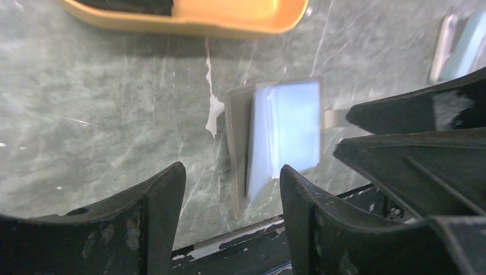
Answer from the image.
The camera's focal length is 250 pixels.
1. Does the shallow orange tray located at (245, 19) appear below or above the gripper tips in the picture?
In the picture, the shallow orange tray located at (245, 19) is above the gripper tips.
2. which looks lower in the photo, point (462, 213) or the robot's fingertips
Point (462, 213) is lower in the photo.
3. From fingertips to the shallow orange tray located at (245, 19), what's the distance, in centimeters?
About 14.6cm straight-line.
